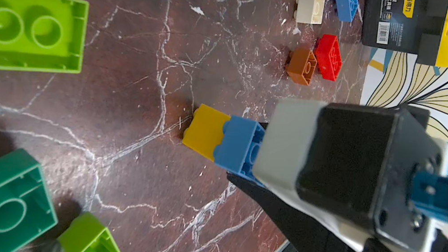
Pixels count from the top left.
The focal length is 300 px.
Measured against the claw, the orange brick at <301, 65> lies right.
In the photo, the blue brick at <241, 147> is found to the right of the gripper.
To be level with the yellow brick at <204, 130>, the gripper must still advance 12.0 centimeters.
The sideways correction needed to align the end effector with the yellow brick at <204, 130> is 0.6 centimeters left.
